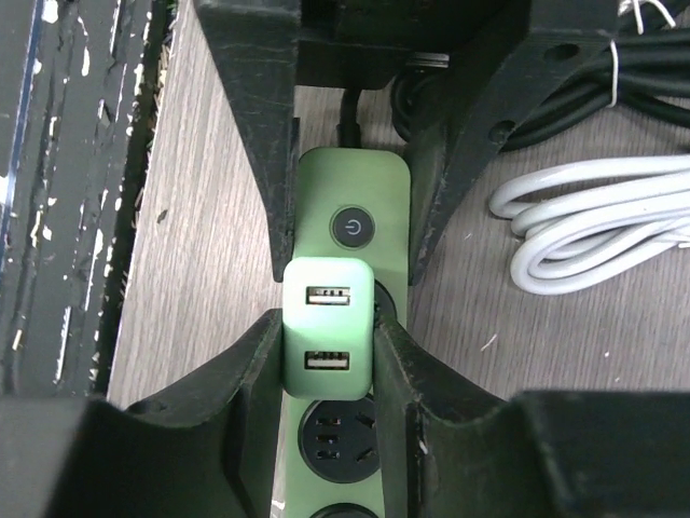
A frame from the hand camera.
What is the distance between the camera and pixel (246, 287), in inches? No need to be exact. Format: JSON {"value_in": 9}
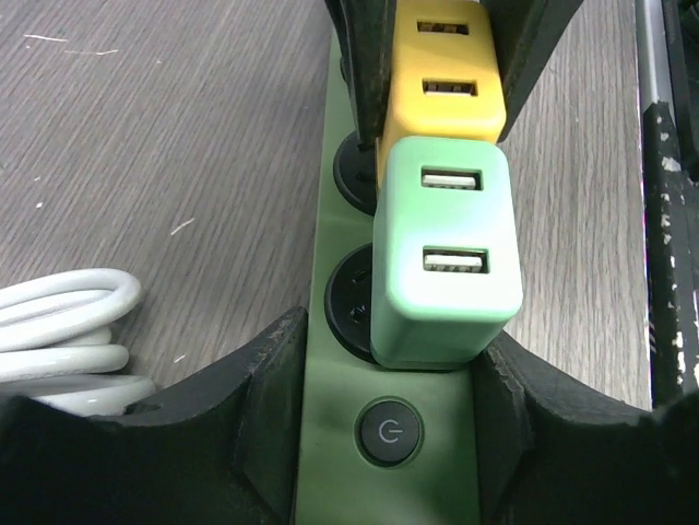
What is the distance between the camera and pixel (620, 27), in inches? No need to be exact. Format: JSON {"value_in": 9}
